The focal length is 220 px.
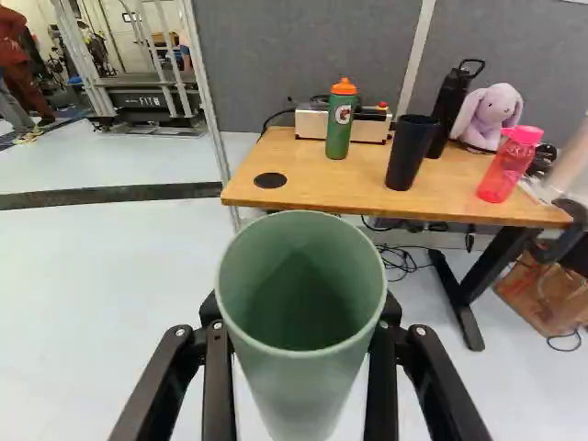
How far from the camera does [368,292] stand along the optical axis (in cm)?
11.4

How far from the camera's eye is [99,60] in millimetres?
4698

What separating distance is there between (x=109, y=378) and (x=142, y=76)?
3.45m

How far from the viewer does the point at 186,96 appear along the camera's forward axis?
2438 mm

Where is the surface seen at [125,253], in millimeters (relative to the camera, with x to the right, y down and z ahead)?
(-1041, 140, 1276)

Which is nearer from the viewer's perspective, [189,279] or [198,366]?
[198,366]

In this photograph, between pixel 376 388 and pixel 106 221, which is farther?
pixel 106 221

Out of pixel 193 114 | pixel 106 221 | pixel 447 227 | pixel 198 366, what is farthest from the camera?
pixel 193 114

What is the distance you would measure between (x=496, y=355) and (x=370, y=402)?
1238 millimetres

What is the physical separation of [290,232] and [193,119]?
3.27m

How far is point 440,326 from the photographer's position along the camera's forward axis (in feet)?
3.27

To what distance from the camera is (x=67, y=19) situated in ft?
7.47

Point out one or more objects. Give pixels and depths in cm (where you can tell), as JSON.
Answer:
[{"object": "tabletop", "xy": [367, 196], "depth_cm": 55.8}, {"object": "green cup", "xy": [301, 390]}]

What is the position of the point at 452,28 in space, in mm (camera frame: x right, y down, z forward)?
(536, -719, 757)

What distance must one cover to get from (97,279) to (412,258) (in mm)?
1721

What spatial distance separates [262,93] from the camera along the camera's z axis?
3.133 ft

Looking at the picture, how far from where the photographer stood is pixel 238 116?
1.02 m

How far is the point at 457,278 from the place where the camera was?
1151 mm
